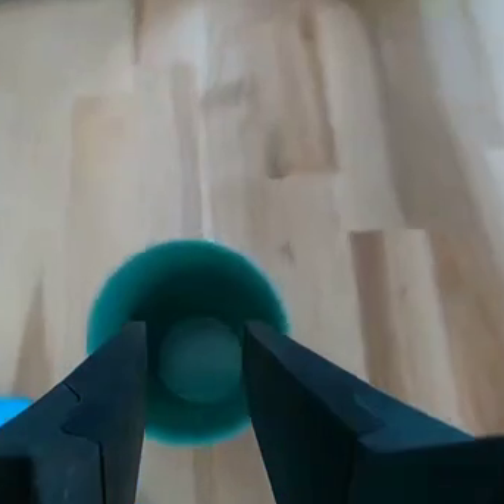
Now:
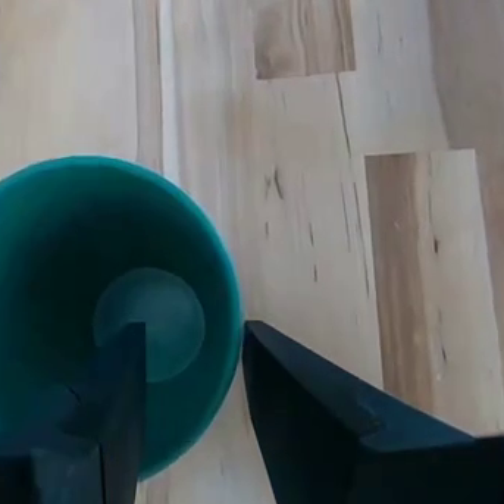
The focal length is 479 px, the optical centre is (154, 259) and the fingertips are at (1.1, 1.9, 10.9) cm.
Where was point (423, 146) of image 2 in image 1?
[388, 225]
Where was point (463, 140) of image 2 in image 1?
[416, 222]
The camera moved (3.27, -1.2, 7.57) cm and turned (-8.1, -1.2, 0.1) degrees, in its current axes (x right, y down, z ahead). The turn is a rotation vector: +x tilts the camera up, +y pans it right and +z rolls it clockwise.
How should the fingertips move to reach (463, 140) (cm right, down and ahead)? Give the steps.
In image 1: (416, 222)
Lens distortion: small
Corrected for the turn = (416, 222) rotated by (8.1, 1.2, -0.1) degrees = (435, 151)
Disparity in x = 435 - 463 = -28 px
Pixels from centre = 435 - 154 = 281 px
Depth = (focal length * move right - pixels from centre * move ahead) / disparity = (479 * 3.27 - 281 * 7.57) / (-28) = (1566.33 - 2127.17) / (-28) = -560.84 / (-28) = 20.0 cm
Right of the camera = (x - centre x) * depth / focal length = (463 - 154) * 20.0 / 479 = 12.9 cm
Down from the camera = (y - centre y) * depth / focal length = (140 - 259) * 20.0 / 479 = -5.0 cm
Offset = (right, down, depth) - fingertips = (12.9, -5.0, 20.0) - (1.1, 1.9, 10.9) = (11.8, -6.9, 9.1) cm
Between the fingers? no
